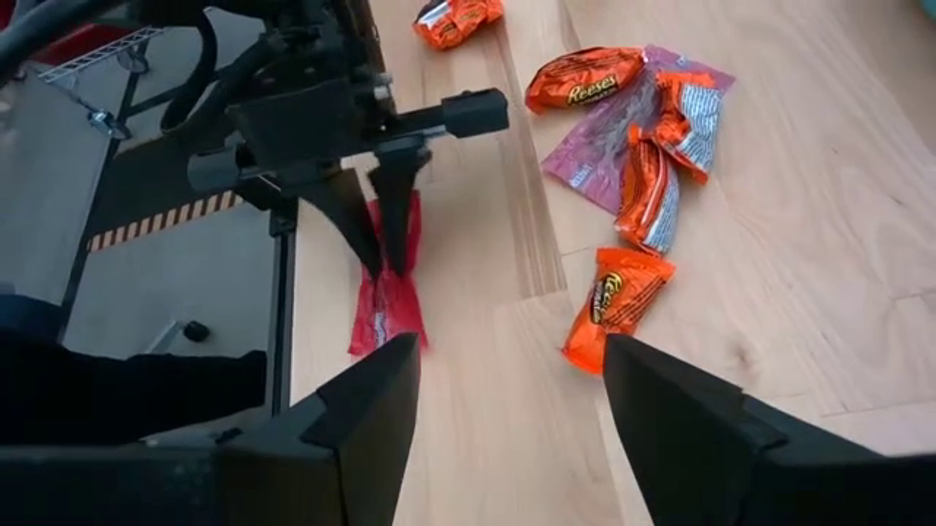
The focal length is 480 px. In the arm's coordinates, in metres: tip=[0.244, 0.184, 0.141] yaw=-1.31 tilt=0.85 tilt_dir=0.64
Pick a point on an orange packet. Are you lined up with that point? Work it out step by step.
Orange packet: pixel (632, 276)
Going straight down, the gripper lands at: (607, 414)
Error right in the picture: about 0.021 m
Error up in the picture: about 0.065 m
Picture right, in the arm's axes = (cos(yaw), sin(yaw)) = (cos(-1.31), sin(-1.31)) = (0.258, -0.966)
Picture up, in the arm's axes = (-sin(yaw), cos(yaw)) = (0.966, 0.258)
Move = error right * picture right + error up * picture up = 0.021 * (0.258, -0.966) + 0.065 * (0.966, 0.258) = (0.068, -0.004) m
New position = tip + move = (0.244, 0.184) + (0.068, -0.004) = (0.312, 0.180) m
Length of the move = sqrt(0.068^2 + (-0.004)^2) = 0.068 m
Lined up (within 0.02 m)? 0.068 >= 0.02, so no
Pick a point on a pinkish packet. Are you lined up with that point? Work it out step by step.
Pinkish packet: pixel (587, 159)
Going straight down, the gripper lands at: (607, 414)
Error right in the picture: about 0.004 m
Error up in the picture: about 0.149 m
Picture right, in the arm's axes = (cos(yaw), sin(yaw)) = (cos(-1.31), sin(-1.31)) = (0.258, -0.966)
Picture up, in the arm's axes = (-sin(yaw), cos(yaw)) = (0.966, 0.258)
Move = error right * picture right + error up * picture up = 0.004 * (0.258, -0.966) + 0.149 * (0.966, 0.258) = (0.145, 0.035) m
New position = tip + move = (0.244, 0.184) + (0.145, 0.035) = (0.389, 0.219) m
Length of the move = sqrt(0.145^2 + 0.035^2) = 0.149 m
Lined up (within 0.02 m)? 0.149 >= 0.02, so no
